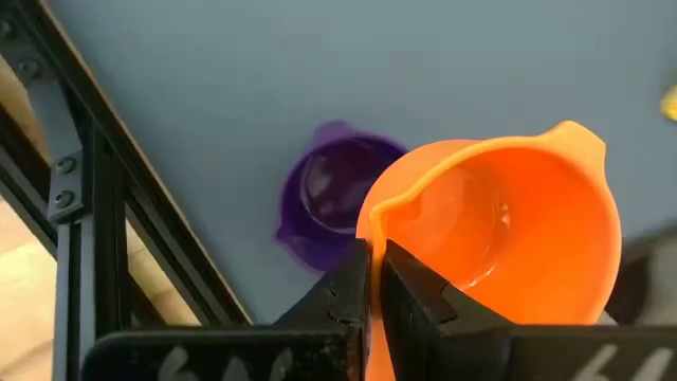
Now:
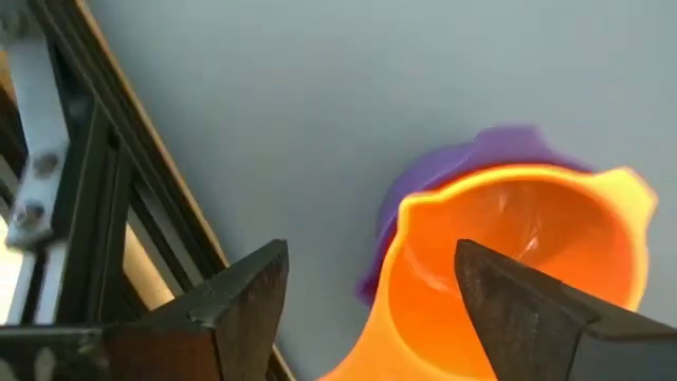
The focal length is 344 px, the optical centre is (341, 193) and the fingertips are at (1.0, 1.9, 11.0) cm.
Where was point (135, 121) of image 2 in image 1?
[122, 135]
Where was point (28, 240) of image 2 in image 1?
[65, 215]
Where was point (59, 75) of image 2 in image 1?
[70, 106]
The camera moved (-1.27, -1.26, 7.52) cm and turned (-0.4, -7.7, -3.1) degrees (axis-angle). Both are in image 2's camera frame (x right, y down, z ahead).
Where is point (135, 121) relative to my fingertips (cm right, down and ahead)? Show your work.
Same point in image 1: (122, 135)
Lens distortion: small
Corrected for the turn = (122, 135) rotated by (0.4, 7.7, 3.1) degrees = (185, 127)
Disparity in x = 185 − 135 = 50 px
Pixels from centre = 185 − 341 = -156 px
Depth = (focal length × move right − pixels from centre × move ahead) / disparity = (344 × (-1.27) − (-156) × 7.52) / 50 = (-436.88 − (-1173.12)) / 50 = 736.24 / 50 = 14.7 cm
Right of the camera = (x − centre x) × depth / focal length = (135 − 341) × 14.7 / 344 = -8.8 cm
Down from the camera = (y − centre y) × depth / focal length = (121 − 193) × 14.7 / 344 = -3.1 cm
From the fingertips = (right, down, depth) − fingertips = (-8.8, -3.1, 14.7) − (1.0, 1.9, 11.0) = (-9.8, -5.0, 3.7) cm
Between the fingers? no
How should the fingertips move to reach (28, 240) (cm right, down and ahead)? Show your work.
Same point in image 1: (65, 215)
Lens distortion: small
Corrected for the turn = (65, 215) rotated by (0.4, 7.7, 3.1) degrees = (133, 198)
Disparity in x = 133 − 28 = 105 px
Pixels from centre = 133 − 341 = -208 px
Depth = (focal length × move right − pixels from centre × move ahead) / disparity = (344 × (-1.27) − (-208) × 7.52) / 105 = (-436.88 − (-1564.16)) / 105 = 1127.28 / 105 = 10.7 cm
Right of the camera ≈ -9.9 cm
Down from the camera ≈ 1.5 cm
From the fingertips = (right, down, depth) − fingertips = (-9.9, 1.5, 10.7) − (1.0, 1.9, 11.0) = (-10.9, -0.4, -0.3) cm
Between the fingers? no
